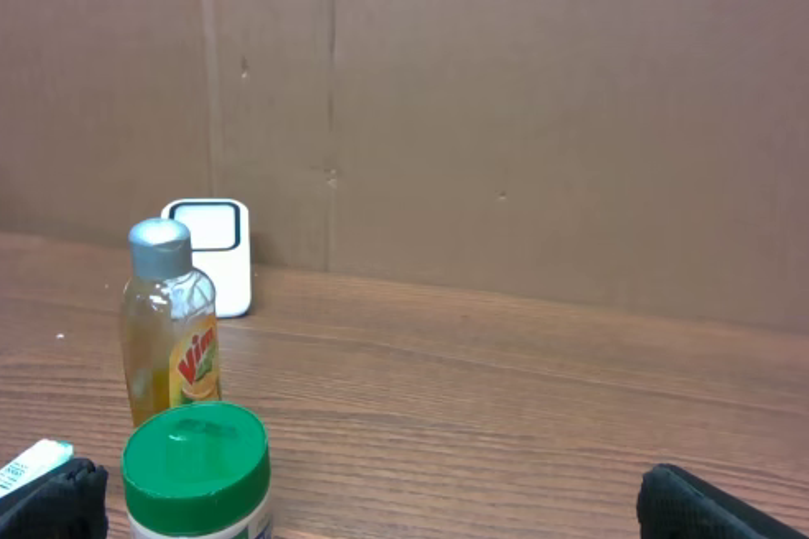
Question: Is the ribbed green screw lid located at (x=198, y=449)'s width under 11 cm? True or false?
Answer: True

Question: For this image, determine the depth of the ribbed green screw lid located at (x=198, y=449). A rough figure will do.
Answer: 0.25 m

